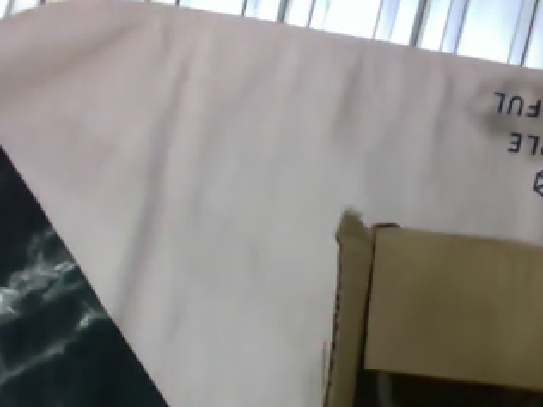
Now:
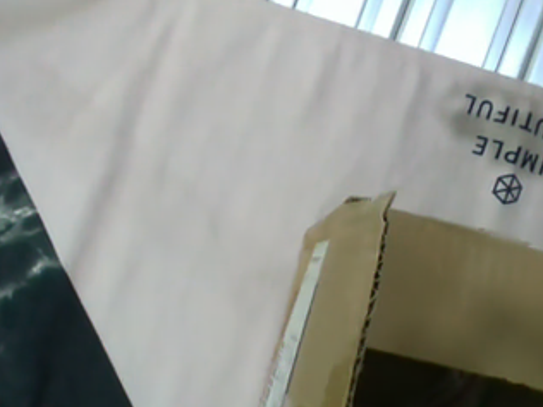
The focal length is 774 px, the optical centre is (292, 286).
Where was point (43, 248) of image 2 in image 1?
[88, 300]
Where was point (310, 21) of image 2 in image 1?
[327, 38]
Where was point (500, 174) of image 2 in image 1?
[539, 169]
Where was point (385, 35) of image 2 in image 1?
[405, 42]
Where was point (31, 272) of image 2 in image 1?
[79, 325]
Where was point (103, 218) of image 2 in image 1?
[144, 263]
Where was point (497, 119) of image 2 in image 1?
[529, 114]
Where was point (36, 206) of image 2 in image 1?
[76, 259]
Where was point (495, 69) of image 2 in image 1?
[521, 62]
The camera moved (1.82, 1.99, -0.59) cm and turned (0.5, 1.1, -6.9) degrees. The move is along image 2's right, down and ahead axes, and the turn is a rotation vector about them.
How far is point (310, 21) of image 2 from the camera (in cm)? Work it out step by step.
Same point in image 1: (327, 38)
Lens distortion: small
With the camera's turn undone = (327, 38) rotated by (-0.5, -1.1, 6.9) degrees = (341, 51)
Parallax in x = 341 - 310 = 31 px
Pixels from centre = 341 - 292 = 49 px
Depth = (focal length * move right - pixels from centre * move ahead) / parallax = (774 * 1.82 - 49 * (-0.59)) / 31 = (1408.68 - (-28.91)) / 31 = 1437.59 / 31 = 46.4 cm
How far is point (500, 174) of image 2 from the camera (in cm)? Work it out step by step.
Same point in image 1: (539, 169)
Lens distortion: small
With the camera's turn undone = (539, 169) rotated by (-0.5, -1.1, 6.9) degrees = (534, 206)
Parallax in x = 534 - 500 = 34 px
Pixels from centre = 534 - 292 = 242 px
Depth = (focal length * move right - pixels from centre * move ahead) / parallax = (774 * 1.82 - 242 * (-0.59)) / 34 = (1408.68 - (-142.78)) / 34 = 1551.46 / 34 = 45.6 cm
